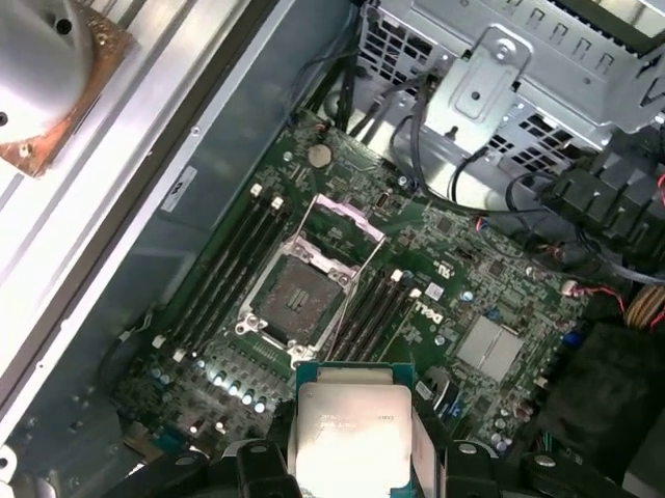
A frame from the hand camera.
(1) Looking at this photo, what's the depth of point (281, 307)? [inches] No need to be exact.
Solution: 14 in
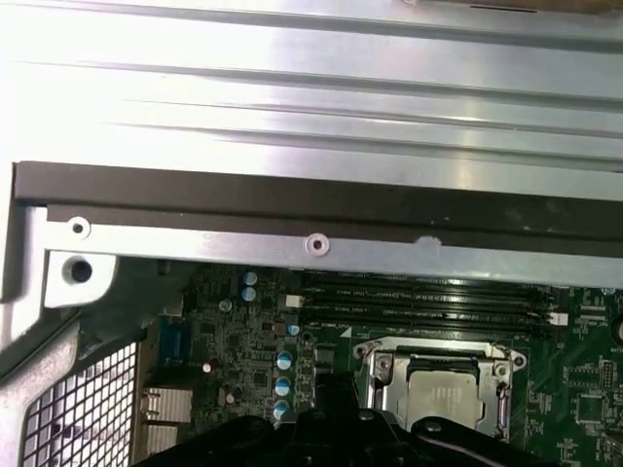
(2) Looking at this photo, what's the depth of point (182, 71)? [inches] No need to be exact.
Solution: 10 in
